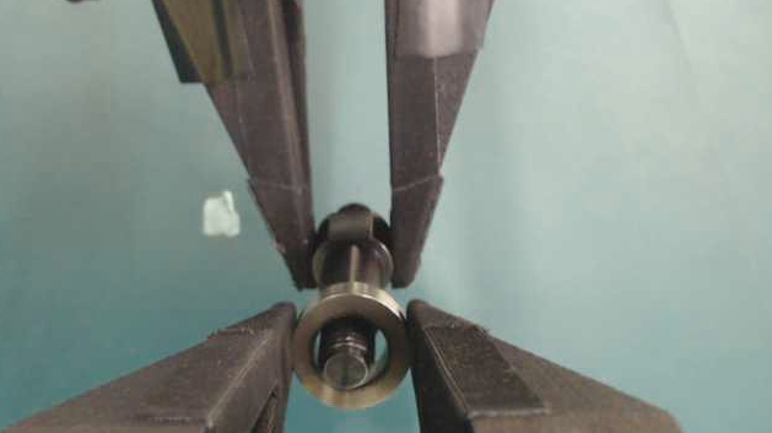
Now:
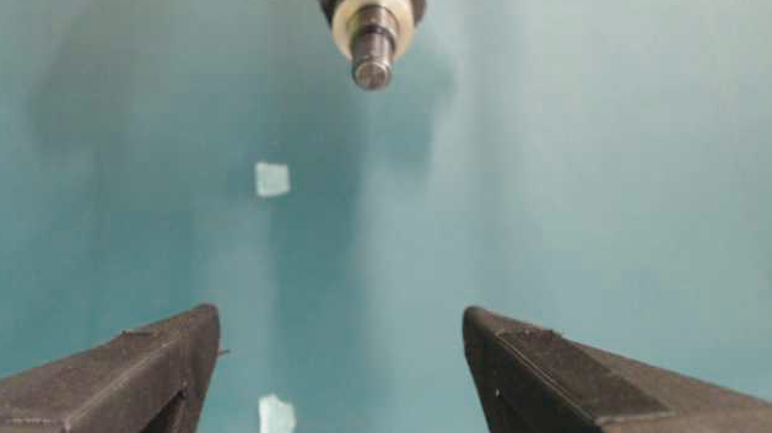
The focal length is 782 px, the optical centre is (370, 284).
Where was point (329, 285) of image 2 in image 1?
out of view
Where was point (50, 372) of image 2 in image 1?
on the gripper
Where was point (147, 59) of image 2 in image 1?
[66, 314]
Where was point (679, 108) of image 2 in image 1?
[736, 383]
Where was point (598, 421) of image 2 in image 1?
on the gripper
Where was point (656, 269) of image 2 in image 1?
out of view
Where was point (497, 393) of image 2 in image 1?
on the gripper
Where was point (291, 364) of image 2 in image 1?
out of view
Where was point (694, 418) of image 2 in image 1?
on the gripper
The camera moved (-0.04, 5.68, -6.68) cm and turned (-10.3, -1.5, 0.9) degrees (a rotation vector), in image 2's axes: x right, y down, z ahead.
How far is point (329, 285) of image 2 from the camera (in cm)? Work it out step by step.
Same point in image 1: out of view, so can't triangulate
Depth by eye ~ 28.7 cm
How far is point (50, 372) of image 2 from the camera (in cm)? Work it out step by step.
Same point in image 1: it moves with the camera, so can't triangulate
Depth by eye ~ 10.2 cm
